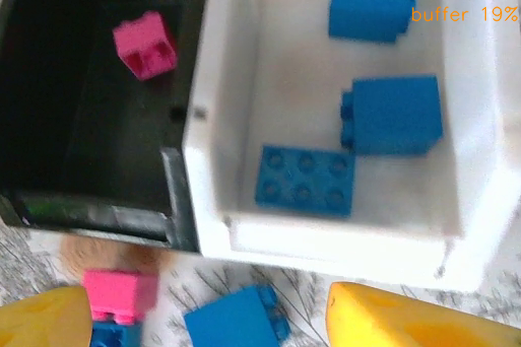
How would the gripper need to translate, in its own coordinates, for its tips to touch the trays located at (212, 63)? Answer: right 3 mm, up 35 mm, forward 101 mm
